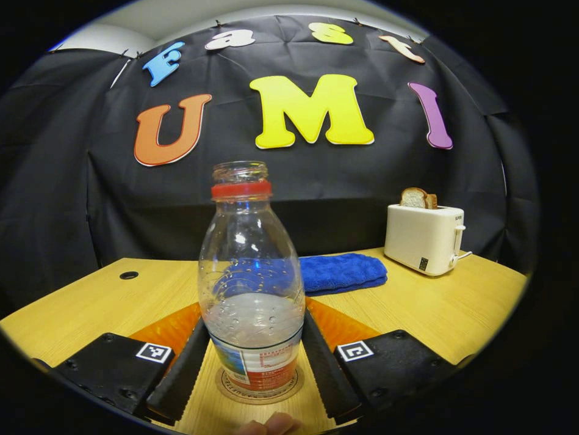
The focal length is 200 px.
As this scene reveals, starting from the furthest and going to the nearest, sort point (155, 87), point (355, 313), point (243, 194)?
1. point (155, 87)
2. point (355, 313)
3. point (243, 194)

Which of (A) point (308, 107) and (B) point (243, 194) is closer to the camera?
(B) point (243, 194)

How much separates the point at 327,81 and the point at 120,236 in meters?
0.92

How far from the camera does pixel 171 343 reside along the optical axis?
0.07 m

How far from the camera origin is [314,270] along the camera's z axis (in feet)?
1.19

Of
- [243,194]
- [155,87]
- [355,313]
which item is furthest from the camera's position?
[155,87]

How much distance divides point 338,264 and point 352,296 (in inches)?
3.59

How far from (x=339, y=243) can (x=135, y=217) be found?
635mm

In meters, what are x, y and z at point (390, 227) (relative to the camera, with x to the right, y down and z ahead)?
(0.267, 0.028, 0.460)

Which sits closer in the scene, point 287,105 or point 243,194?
point 243,194

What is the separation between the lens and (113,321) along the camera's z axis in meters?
0.16

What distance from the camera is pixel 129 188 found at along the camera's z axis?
45.5 cm

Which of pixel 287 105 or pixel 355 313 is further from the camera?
pixel 287 105

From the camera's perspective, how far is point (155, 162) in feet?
1.53

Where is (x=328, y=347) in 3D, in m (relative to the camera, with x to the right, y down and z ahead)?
(0.023, 0.073, 0.075)

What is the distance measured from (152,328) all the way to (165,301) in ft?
0.81

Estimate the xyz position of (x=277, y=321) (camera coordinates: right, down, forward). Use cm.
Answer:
(-0.4, 6.1, 8.6)

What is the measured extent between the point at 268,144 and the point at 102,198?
636 mm

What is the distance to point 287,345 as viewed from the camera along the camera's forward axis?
0.09 m

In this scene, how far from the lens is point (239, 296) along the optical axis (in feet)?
0.27

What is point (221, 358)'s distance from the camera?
0.09 m

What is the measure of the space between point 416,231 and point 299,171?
33.0 cm

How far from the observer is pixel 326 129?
1.572 ft
